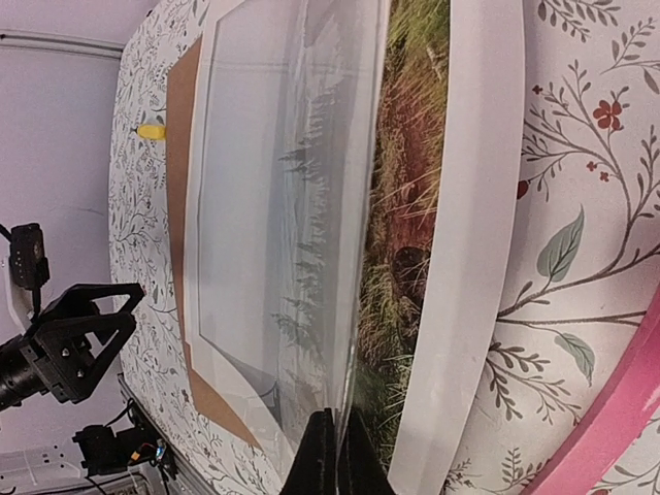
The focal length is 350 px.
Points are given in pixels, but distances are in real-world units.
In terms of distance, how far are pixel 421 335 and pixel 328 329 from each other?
0.064 m

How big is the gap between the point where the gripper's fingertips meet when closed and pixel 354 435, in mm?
18

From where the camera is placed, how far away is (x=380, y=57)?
0.547 ft

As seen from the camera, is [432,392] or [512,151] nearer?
[512,151]

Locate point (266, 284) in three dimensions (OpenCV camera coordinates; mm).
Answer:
(-46, 27, 243)

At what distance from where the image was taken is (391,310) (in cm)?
17.4

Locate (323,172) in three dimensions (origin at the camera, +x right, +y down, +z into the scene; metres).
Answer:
(-0.005, -0.042, 0.199)

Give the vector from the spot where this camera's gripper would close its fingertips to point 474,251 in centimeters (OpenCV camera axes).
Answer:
(5.9, -5.0, 4.7)

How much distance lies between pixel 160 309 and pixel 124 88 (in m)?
0.421

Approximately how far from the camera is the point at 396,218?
170 mm

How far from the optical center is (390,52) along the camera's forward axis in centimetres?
16.2

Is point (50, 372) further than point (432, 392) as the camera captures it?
Yes

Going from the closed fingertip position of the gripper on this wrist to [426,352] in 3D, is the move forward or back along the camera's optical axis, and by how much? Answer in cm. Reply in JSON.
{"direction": "forward", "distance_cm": 6.2}

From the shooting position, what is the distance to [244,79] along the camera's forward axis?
252 millimetres

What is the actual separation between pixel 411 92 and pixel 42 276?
12.43 inches

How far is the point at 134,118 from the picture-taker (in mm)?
468

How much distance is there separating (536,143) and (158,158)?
40.6 cm

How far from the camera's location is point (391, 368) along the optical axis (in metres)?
0.175

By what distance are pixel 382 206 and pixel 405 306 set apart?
51 millimetres

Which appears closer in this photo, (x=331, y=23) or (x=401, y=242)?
(x=401, y=242)

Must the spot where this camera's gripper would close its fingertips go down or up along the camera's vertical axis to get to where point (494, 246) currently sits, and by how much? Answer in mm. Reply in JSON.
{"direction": "up", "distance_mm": 52}

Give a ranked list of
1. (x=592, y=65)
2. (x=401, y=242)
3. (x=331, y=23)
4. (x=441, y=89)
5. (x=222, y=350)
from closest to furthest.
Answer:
(x=592, y=65) → (x=441, y=89) → (x=401, y=242) → (x=331, y=23) → (x=222, y=350)

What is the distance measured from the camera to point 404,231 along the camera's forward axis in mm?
166

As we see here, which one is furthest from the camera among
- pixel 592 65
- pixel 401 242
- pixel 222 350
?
pixel 222 350

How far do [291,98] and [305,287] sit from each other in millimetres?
122

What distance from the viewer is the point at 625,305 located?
0.104m

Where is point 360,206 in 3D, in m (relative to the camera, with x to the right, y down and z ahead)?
(0.015, -0.020, 0.182)
